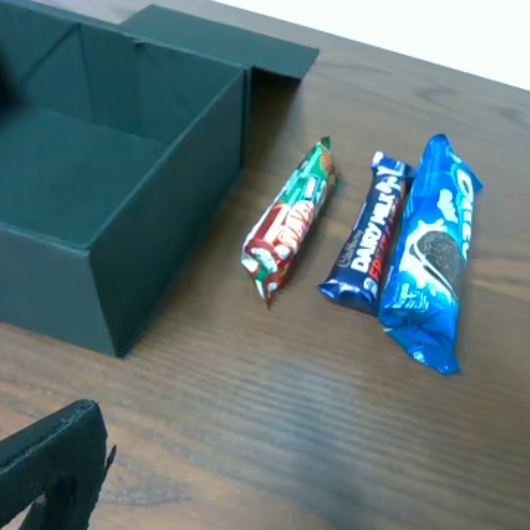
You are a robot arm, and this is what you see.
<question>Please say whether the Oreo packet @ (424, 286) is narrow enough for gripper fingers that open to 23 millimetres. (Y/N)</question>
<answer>N</answer>
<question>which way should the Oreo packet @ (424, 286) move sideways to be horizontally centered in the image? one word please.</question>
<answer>Left</answer>
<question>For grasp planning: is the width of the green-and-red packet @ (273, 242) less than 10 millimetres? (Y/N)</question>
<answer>N</answer>
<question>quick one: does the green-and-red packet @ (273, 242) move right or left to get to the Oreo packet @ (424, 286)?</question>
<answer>Right</answer>
